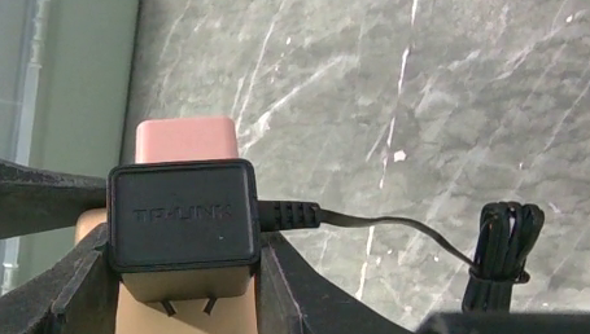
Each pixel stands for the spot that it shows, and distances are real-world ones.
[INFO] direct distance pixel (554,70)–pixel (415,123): 7.4 centimeters.
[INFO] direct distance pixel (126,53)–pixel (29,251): 21.8 centimeters.
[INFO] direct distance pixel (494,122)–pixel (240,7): 23.5 centimeters.
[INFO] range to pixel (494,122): 29.2 centimeters.
